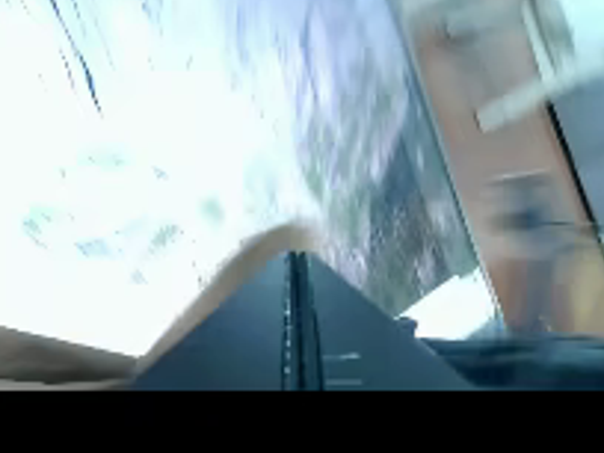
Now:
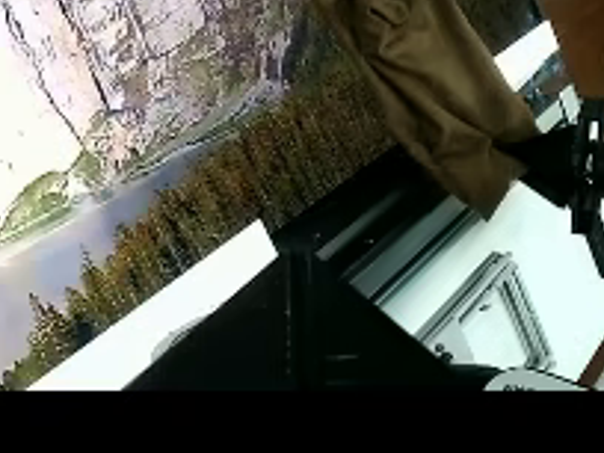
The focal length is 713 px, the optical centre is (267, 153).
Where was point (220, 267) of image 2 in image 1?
out of view
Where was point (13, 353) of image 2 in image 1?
out of view
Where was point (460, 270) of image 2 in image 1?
out of view
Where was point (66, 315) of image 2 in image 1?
out of view
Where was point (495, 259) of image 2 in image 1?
out of view
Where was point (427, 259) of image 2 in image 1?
out of view
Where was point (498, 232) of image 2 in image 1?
out of view
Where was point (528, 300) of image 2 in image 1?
out of view
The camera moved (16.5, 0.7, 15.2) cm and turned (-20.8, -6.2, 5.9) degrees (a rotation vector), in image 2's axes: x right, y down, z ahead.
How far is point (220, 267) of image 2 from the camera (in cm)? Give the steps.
In image 1: out of view, so can't triangulate
Estimated depth ≈ 55.4 cm
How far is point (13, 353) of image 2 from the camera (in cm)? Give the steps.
In image 1: out of view, so can't triangulate
Estimated depth ≈ 44.2 cm
